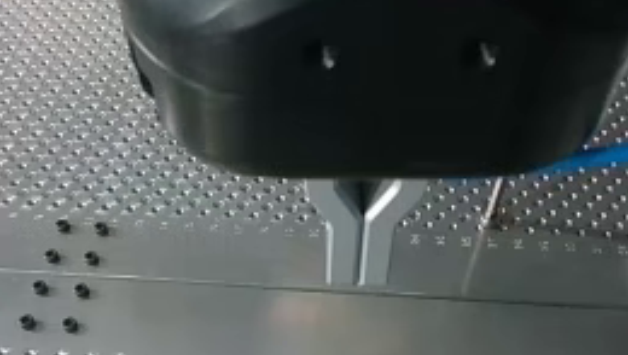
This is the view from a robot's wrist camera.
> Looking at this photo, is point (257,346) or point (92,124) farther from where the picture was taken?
point (92,124)
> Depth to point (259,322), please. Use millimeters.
516 millimetres
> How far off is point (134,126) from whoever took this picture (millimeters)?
658 millimetres
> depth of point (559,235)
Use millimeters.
582 millimetres
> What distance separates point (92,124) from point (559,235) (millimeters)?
409 millimetres
